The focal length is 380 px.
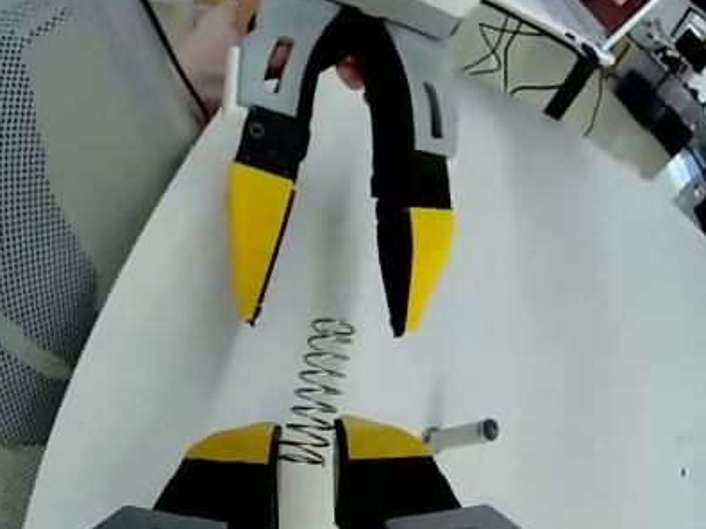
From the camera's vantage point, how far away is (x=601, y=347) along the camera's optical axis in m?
0.296

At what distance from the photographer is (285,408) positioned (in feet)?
0.634

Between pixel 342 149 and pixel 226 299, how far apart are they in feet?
0.541

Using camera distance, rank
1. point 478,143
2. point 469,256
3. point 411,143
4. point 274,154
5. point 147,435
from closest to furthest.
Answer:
1. point 274,154
2. point 411,143
3. point 147,435
4. point 469,256
5. point 478,143

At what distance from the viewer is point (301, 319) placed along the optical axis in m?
0.223

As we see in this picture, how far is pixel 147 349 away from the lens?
183mm

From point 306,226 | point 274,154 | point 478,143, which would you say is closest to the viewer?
point 274,154

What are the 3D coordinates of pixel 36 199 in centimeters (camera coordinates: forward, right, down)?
(15.2, -17.2, -3.6)

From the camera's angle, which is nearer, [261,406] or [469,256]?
[261,406]

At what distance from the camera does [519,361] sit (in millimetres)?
258

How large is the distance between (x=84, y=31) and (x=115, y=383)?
209 millimetres

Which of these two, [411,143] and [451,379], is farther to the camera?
[451,379]

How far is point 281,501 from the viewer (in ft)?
0.549

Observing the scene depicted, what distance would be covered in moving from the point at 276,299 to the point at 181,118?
161mm

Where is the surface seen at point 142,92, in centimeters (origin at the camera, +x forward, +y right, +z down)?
(21.3, -14.2, -12.1)

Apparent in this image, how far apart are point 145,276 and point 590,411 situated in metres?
0.354

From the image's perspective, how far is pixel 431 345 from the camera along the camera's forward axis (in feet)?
0.792

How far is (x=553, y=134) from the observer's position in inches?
18.46

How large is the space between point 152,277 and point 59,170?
0.288ft

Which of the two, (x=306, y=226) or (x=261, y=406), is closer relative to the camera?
(x=261, y=406)

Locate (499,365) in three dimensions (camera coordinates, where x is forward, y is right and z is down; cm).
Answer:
(25.0, 10.6, 7.1)

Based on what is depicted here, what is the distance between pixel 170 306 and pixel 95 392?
0.068 metres

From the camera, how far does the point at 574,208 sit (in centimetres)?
38.9
